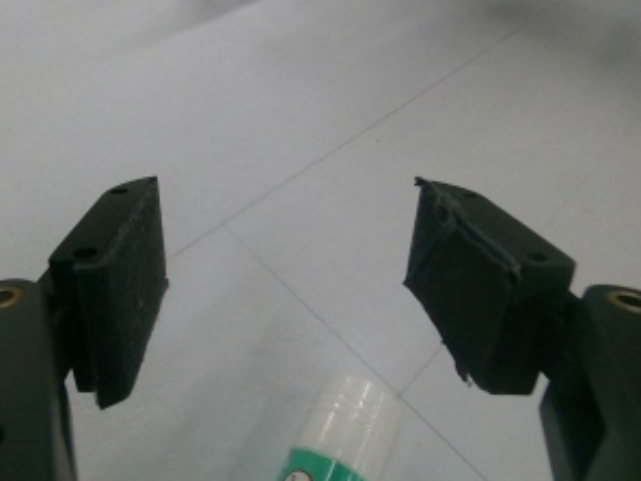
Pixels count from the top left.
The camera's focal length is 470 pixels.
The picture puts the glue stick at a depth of 11.9 centimetres.
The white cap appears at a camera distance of 12.8 centimetres.
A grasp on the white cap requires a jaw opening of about 2.3 centimetres.
